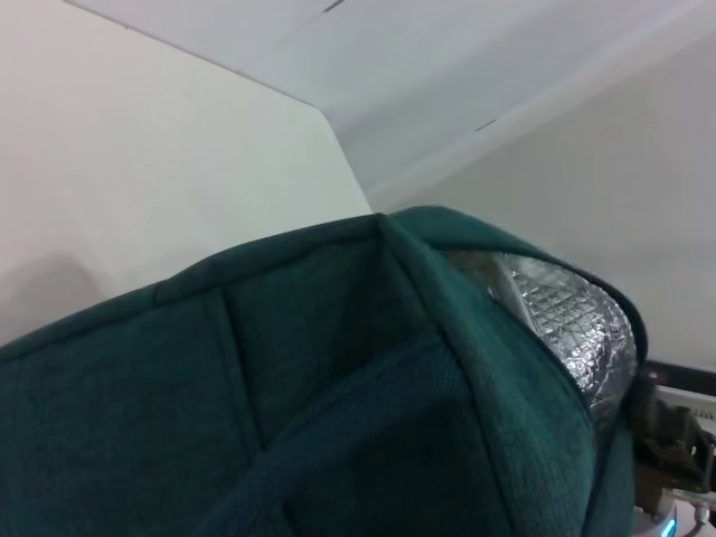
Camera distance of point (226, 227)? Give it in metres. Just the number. 0.48
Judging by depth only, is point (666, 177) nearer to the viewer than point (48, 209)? Nope
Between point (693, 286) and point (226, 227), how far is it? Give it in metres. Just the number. 1.29
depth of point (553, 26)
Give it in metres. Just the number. 0.87
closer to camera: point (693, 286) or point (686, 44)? point (686, 44)
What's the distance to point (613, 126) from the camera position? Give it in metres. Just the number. 1.38
